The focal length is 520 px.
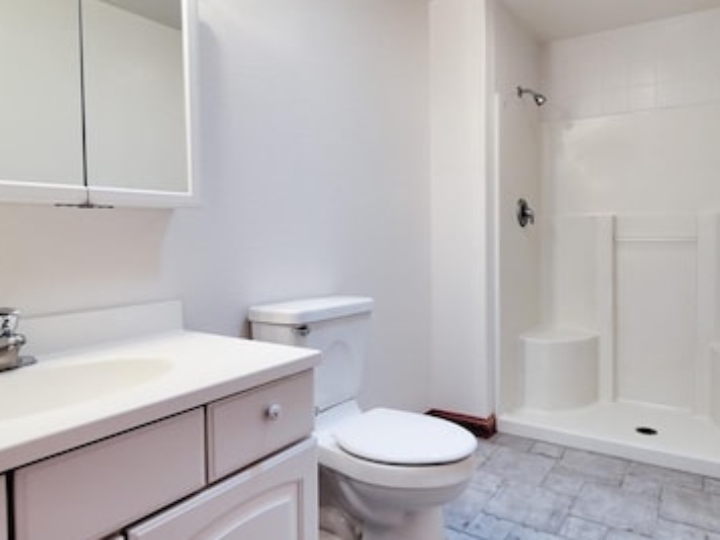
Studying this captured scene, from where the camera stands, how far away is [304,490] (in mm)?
1136

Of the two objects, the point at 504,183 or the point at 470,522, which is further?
the point at 504,183

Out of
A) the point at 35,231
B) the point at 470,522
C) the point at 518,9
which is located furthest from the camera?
the point at 518,9

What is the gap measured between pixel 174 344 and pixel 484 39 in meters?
2.07

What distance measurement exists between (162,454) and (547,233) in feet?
9.32

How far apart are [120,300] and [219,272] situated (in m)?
0.32

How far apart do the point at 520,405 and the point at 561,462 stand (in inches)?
20.9

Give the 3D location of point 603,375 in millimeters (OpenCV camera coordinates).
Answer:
(1420, 614, 2977)

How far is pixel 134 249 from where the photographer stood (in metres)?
1.37

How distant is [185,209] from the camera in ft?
4.83

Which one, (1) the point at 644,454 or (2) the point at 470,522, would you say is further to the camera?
(1) the point at 644,454

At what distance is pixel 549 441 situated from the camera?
2.53 m

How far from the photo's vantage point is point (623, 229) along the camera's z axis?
299 centimetres

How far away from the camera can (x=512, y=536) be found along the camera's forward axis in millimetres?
1742

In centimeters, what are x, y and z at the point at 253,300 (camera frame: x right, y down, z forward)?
(-34, 10, 169)

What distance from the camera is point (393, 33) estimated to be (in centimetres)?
238

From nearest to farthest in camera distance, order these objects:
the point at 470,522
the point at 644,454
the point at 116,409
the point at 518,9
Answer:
the point at 116,409 → the point at 470,522 → the point at 644,454 → the point at 518,9

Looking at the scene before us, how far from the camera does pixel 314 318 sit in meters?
1.62

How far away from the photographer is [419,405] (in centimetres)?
260

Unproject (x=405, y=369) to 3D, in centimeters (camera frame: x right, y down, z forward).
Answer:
(22, 48, 248)

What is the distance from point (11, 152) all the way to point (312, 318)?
2.83ft

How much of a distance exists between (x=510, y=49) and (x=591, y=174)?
0.90 meters
